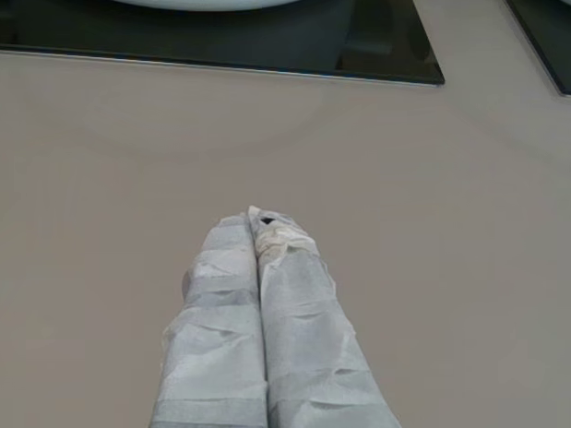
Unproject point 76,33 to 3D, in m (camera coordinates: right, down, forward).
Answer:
(-0.137, -0.117, 0.381)

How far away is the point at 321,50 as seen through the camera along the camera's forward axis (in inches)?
15.92

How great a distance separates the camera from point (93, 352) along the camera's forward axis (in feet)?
0.77

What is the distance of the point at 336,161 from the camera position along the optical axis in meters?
0.34

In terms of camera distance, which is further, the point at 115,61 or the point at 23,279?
the point at 115,61

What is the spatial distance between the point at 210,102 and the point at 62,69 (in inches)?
3.74

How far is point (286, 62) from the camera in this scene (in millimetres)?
390

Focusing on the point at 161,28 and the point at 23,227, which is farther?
the point at 161,28

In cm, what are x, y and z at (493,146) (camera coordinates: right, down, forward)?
(11.8, -3.8, 36.6)

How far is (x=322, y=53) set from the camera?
0.40 meters

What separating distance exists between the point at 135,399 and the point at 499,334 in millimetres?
162

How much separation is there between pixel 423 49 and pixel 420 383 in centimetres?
25.2

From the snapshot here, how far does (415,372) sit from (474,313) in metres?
0.05

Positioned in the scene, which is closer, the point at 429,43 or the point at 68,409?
the point at 68,409

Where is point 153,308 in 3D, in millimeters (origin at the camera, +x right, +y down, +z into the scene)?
(-58, 41, 253)

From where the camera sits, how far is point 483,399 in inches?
9.84

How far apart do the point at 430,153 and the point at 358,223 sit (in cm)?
7.5

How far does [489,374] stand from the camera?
0.26 m

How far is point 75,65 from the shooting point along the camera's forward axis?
0.36 metres

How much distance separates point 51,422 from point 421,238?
194 mm

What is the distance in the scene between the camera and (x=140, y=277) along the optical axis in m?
0.26

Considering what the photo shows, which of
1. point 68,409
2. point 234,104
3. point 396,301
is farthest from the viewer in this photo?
point 234,104

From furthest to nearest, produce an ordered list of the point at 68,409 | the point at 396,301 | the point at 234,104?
the point at 234,104, the point at 396,301, the point at 68,409
